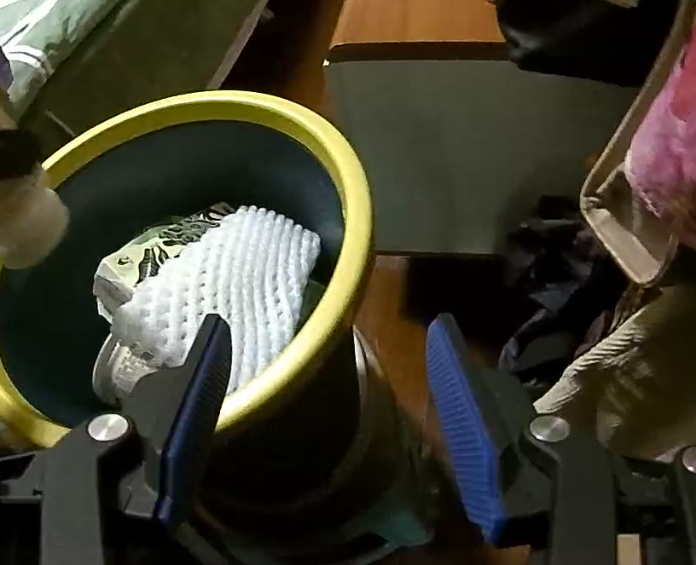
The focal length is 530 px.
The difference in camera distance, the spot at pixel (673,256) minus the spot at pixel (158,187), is -12.5 cm.
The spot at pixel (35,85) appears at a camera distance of 65.4 cm.
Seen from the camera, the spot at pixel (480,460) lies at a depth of 7.9 cm.
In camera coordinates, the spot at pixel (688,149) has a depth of 16.0 cm.
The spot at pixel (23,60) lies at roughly 64.8 cm from the camera.
